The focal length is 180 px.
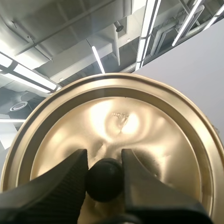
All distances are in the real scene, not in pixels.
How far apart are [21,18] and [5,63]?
30.26 inches

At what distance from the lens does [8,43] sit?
1936 mm

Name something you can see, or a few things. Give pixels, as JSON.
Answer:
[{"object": "knob", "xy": [105, 179]}, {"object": "lid", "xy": [167, 140]}]

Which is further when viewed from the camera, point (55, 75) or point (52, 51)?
point (55, 75)

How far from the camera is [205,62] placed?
515 millimetres

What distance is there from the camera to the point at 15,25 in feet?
5.847

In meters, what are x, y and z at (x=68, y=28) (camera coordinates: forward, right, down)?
(2.062, -0.489, -0.940)

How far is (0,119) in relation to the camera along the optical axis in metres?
3.076

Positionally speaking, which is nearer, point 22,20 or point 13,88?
point 22,20

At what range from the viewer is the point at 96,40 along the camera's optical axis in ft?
9.072

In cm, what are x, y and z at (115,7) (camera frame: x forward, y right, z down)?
(204.6, 4.1, -119.6)

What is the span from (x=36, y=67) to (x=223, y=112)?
2.471 m

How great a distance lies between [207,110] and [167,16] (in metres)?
3.022

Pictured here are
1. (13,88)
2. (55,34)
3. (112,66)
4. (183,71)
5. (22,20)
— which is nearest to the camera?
(183,71)

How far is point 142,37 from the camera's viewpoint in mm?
2507

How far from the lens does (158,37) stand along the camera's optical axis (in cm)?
350.5

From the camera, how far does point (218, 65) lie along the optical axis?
1.671 feet

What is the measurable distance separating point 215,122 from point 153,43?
354.2 centimetres
